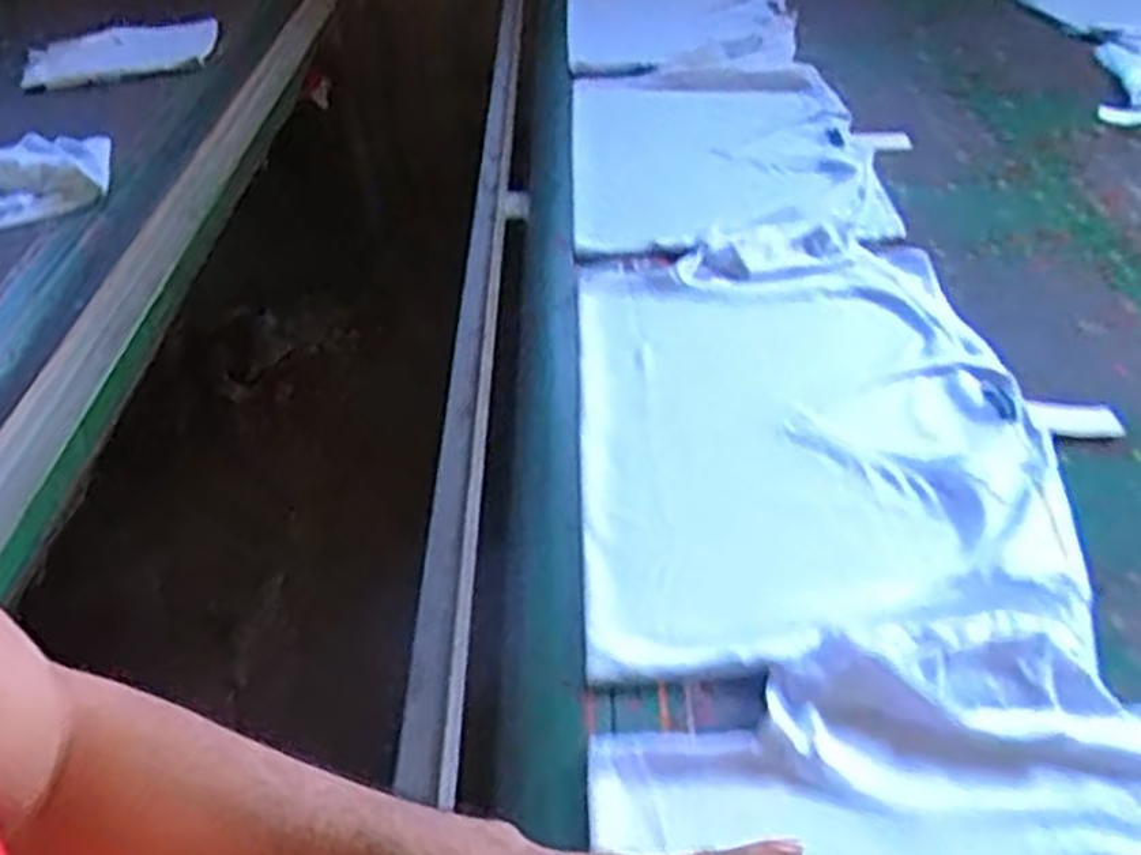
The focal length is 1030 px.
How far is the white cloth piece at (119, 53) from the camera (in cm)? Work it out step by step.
Endpoints: (24, 66), (219, 36)
True span ≈ 33.0 cm
Span in pixels = √((219 - 24)² + (66 - 36)²) = 197 px
Distance = focal length × true span / span in pixels = 1030 × 33.0 / 197 = 172.5 cm
